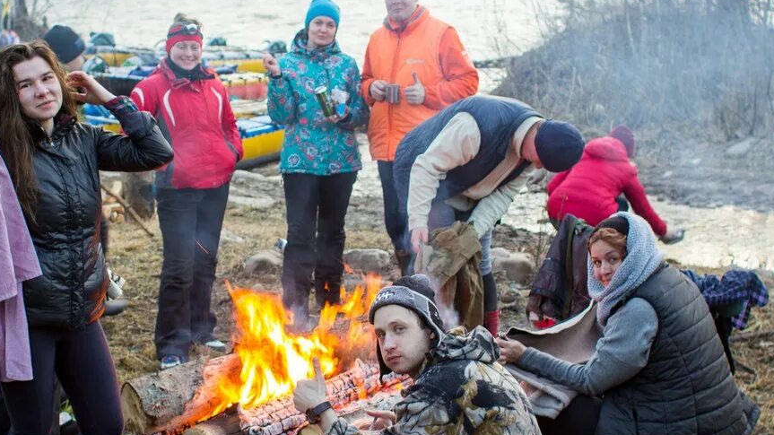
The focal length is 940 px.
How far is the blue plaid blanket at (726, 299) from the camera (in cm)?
390.6
